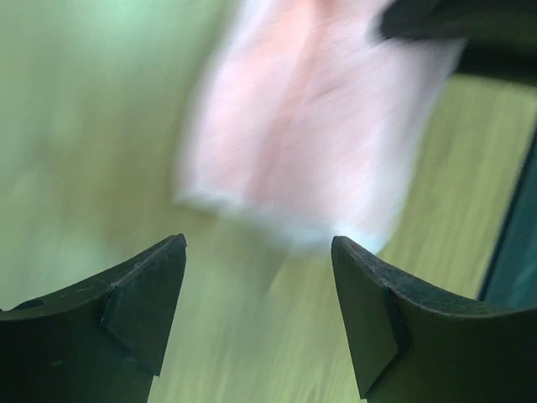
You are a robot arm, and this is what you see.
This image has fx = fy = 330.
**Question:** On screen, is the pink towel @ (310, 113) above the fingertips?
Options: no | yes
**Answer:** yes

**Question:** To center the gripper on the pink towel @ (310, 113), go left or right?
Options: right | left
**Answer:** right

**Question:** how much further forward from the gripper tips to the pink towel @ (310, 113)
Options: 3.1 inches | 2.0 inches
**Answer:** 3.1 inches

